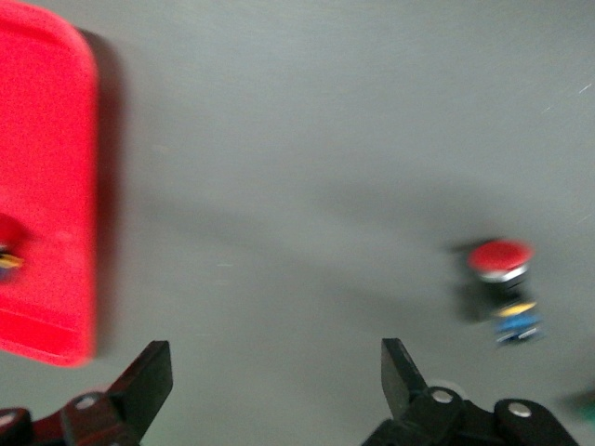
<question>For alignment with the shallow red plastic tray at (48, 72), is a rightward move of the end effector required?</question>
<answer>no</answer>
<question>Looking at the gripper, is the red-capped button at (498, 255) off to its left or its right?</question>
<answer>For the red-capped button at (498, 255), it's right.</answer>
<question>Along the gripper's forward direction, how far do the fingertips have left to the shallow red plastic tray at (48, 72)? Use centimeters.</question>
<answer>Approx. 14.7 cm.</answer>
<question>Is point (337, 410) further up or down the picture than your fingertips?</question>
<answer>In the picture, point (337, 410) appears further down.</answer>
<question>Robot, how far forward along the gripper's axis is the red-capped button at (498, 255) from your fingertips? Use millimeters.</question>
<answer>I'd say 110 mm.</answer>
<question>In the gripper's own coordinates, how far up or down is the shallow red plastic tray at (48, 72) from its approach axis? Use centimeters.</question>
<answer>It's 17.8 cm up in the gripper's frame.</answer>
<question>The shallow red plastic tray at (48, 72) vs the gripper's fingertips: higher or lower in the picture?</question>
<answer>In the picture, the shallow red plastic tray at (48, 72) appears higher than the gripper's fingertips.</answer>
